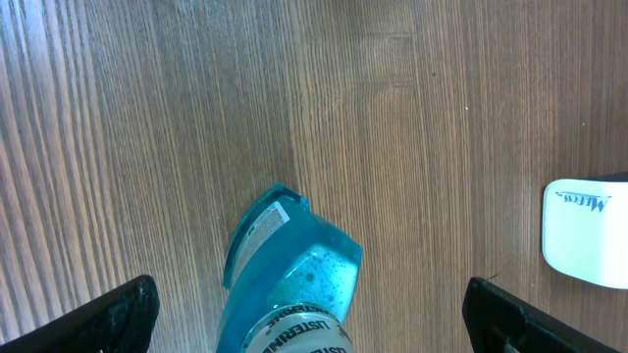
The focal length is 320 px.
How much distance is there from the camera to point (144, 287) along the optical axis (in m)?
0.088

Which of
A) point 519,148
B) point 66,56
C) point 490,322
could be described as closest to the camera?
point 490,322

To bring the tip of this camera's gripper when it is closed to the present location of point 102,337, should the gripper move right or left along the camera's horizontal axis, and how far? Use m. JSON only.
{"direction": "left", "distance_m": 0.047}

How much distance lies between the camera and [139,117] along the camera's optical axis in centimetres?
20.5

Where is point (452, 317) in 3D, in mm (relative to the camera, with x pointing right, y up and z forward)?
(130, -129, 288)

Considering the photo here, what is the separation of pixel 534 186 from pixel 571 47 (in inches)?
5.10

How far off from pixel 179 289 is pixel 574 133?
0.371 metres

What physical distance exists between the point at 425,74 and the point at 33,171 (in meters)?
0.280

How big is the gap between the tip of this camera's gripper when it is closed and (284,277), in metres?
0.011

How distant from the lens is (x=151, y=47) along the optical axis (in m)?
0.202

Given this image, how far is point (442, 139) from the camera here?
263mm

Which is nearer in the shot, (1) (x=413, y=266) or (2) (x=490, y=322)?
(2) (x=490, y=322)

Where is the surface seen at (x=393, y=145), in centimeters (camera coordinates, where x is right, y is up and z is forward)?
(6.6, 2.4, 25.3)

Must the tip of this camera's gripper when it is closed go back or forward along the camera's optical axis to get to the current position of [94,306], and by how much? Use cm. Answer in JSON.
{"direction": "back", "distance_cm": 2.3}

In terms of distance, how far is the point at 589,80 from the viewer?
29.4cm

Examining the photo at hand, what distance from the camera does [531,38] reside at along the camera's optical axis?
0.895 ft

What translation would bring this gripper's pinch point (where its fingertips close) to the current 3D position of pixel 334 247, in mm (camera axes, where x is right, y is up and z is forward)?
(8, 10, 15)

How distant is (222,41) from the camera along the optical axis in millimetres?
212

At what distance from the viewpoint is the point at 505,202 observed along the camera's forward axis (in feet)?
0.943

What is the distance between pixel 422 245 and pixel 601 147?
0.212 meters

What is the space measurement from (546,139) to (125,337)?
34.5 centimetres

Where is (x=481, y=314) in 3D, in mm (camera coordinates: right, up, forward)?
(46, -37, 85)

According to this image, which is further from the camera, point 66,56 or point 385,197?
point 385,197

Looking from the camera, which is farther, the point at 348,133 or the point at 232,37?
the point at 348,133

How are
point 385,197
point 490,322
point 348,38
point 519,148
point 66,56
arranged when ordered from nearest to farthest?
1. point 490,322
2. point 66,56
3. point 348,38
4. point 385,197
5. point 519,148

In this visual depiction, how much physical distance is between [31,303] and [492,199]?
0.357 metres

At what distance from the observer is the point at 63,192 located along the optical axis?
0.200 meters
